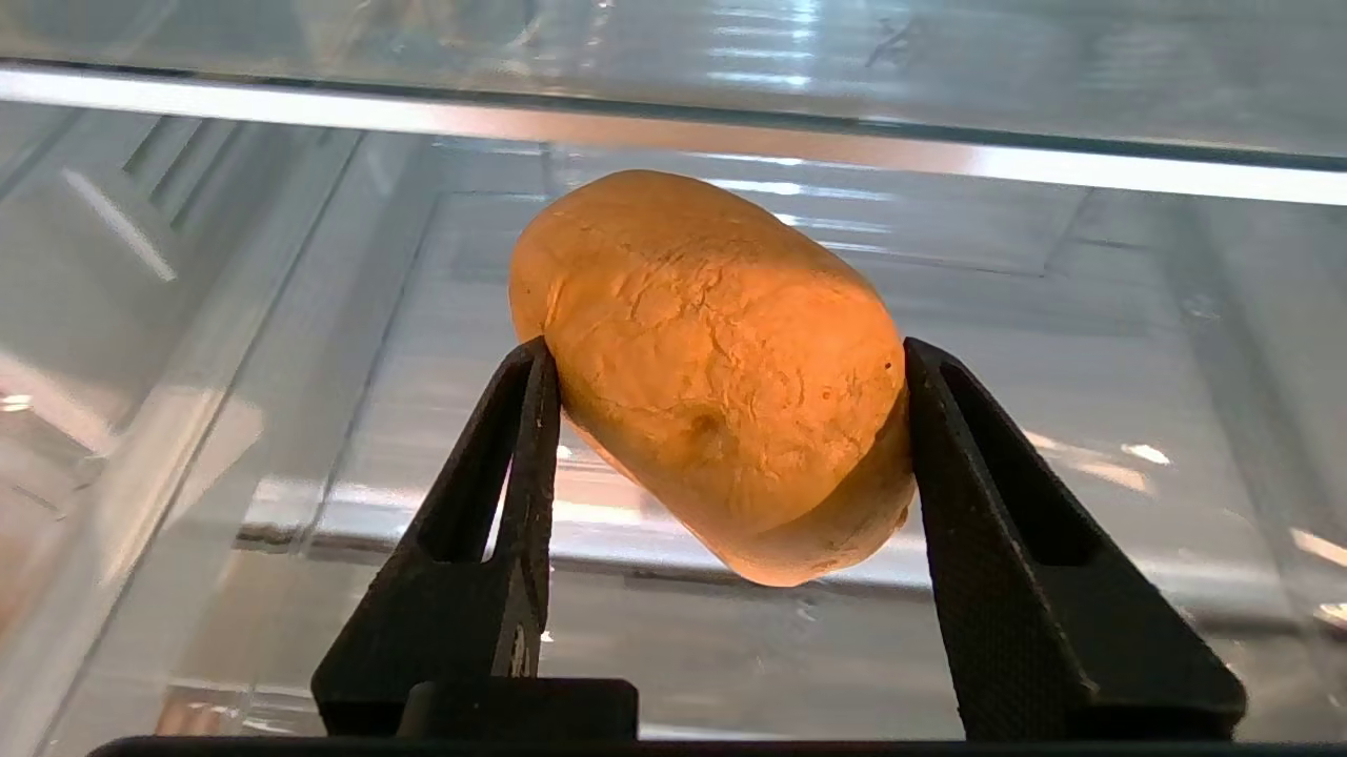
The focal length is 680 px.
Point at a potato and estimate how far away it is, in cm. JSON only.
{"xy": [722, 338], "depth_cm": 10.3}
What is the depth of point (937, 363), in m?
0.110
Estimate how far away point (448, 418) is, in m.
0.308
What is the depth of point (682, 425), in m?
0.104
